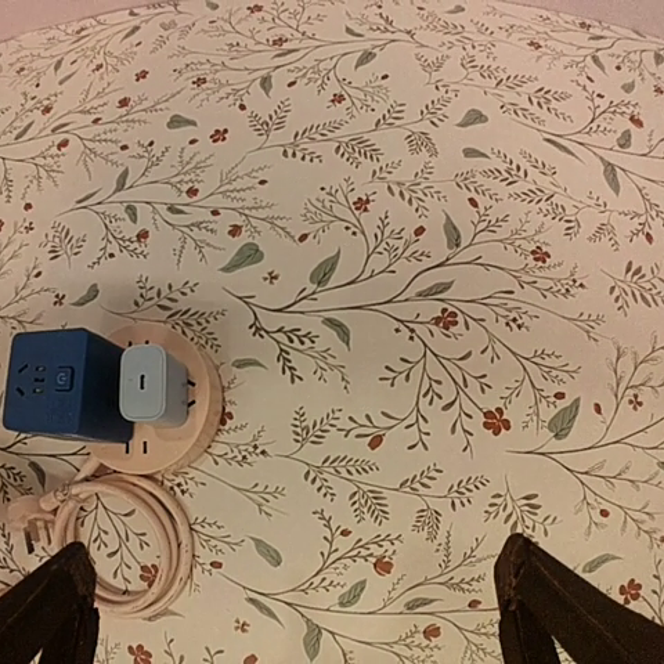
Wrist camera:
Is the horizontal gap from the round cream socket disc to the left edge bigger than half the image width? no
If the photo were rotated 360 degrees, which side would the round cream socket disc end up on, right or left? left
